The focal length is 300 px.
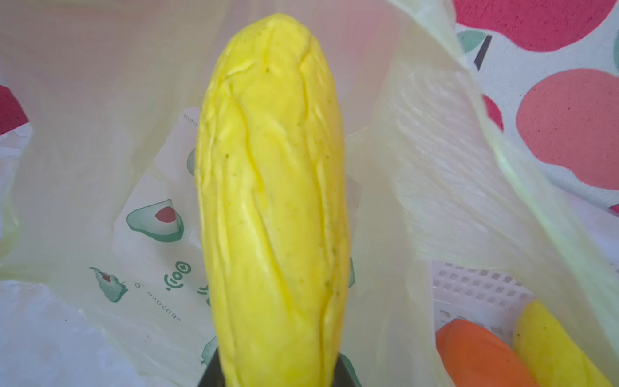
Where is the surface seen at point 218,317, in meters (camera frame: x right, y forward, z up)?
(-0.022, 0.071, -0.028)

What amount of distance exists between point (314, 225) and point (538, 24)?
486mm

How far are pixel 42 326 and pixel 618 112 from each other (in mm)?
678

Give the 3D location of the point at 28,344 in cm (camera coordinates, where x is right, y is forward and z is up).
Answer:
(-25.2, 24.2, -12.6)

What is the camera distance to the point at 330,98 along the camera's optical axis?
0.083 metres

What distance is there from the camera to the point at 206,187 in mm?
71

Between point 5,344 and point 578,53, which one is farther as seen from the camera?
point 578,53

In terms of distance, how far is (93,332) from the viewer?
257mm

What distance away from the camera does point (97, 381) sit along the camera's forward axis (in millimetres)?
238

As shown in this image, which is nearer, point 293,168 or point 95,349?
point 293,168

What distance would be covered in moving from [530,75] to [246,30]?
0.487 metres

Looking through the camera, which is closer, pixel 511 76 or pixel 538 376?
pixel 538 376

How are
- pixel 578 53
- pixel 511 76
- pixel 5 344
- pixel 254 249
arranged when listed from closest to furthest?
pixel 254 249 → pixel 5 344 → pixel 578 53 → pixel 511 76

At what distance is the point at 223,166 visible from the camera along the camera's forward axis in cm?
6.8

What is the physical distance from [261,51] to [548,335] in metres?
0.308

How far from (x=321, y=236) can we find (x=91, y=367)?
0.948 feet

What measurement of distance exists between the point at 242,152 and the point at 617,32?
0.501m

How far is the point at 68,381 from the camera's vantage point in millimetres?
234

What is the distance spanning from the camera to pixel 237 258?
6.7 centimetres

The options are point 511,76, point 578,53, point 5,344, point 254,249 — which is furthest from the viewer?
point 511,76

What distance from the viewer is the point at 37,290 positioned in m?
0.267

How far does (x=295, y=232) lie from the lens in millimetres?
67

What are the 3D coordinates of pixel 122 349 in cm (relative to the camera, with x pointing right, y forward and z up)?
(-16.9, 25.4, -13.1)
